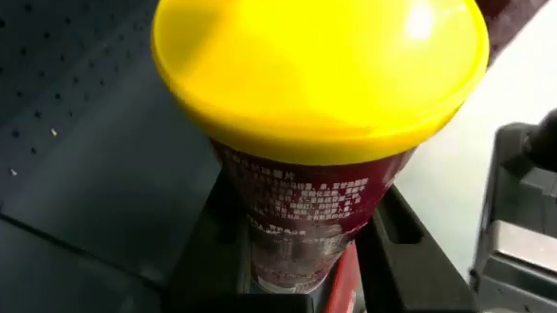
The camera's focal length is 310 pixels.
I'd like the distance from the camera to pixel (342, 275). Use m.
0.241 m
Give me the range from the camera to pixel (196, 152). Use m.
0.307 m
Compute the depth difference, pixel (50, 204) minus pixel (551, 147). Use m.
-0.199 m
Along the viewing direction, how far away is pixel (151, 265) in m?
0.247 m
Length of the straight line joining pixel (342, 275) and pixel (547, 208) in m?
0.391 m
